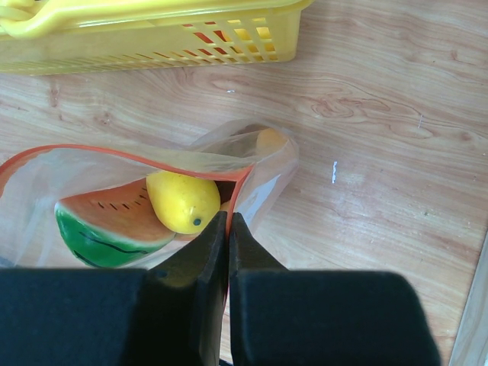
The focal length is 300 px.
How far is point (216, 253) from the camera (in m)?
0.09
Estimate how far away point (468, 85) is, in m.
0.30
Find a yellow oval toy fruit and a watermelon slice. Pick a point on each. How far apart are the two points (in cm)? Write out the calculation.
Yellow oval toy fruit: at (185, 202), depth ≈ 25.3 cm
Watermelon slice: at (110, 228), depth ≈ 24.5 cm
Gap across the image ≈ 6.4 cm
Depth gap = 25.3 - 24.5 = 0.8 cm
Distance = sqrt(gap across the image^2 + depth gap^2) = sqrt(6.4^2 + 0.8^2) = 6.4 cm
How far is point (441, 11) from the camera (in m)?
0.30
